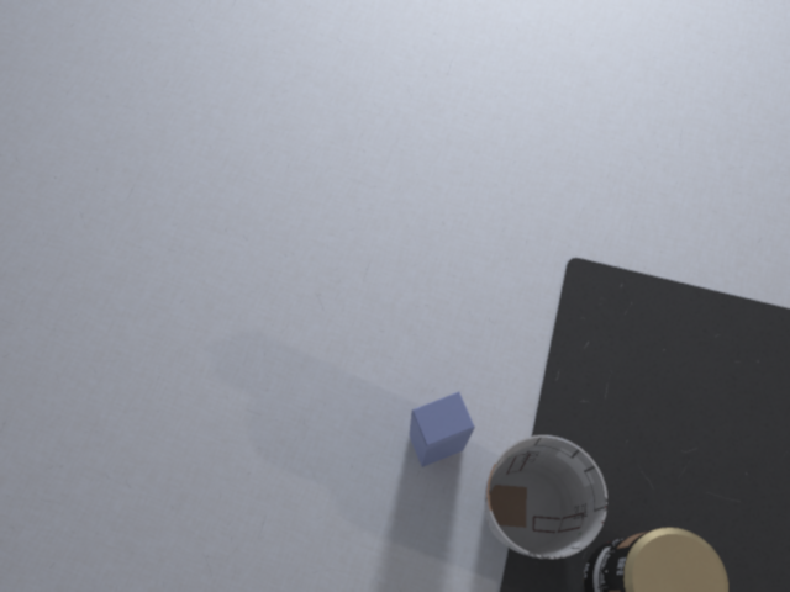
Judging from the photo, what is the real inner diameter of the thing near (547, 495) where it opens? 7.9 cm
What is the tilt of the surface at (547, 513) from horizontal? 0 degrees
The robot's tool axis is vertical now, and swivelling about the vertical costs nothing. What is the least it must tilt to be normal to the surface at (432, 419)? 0 degrees
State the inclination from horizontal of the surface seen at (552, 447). 86 degrees
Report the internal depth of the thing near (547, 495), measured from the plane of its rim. 10.1 cm
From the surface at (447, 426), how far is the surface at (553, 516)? 14.0 cm
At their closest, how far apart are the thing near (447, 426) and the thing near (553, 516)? 2.6 cm
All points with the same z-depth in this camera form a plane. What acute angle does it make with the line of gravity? 69 degrees
